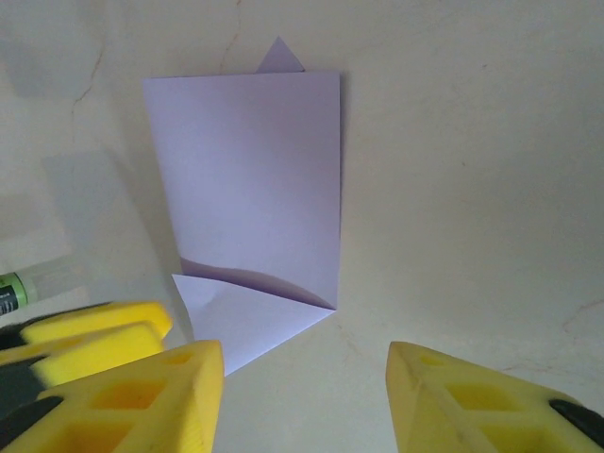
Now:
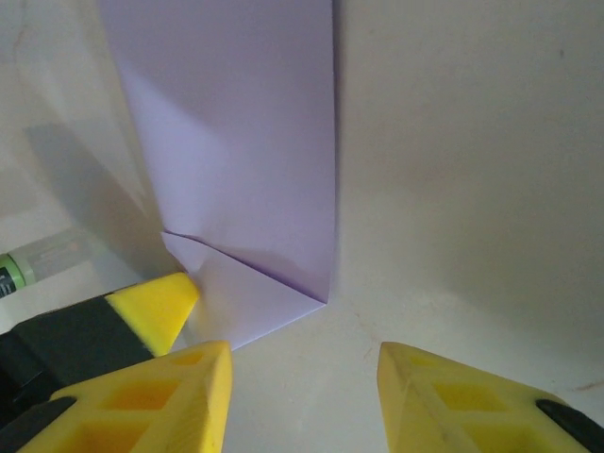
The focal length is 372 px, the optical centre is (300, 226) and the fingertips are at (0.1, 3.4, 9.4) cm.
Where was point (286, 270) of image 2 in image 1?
[294, 290]
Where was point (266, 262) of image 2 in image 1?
[274, 286]
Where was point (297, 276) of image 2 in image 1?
[305, 293]
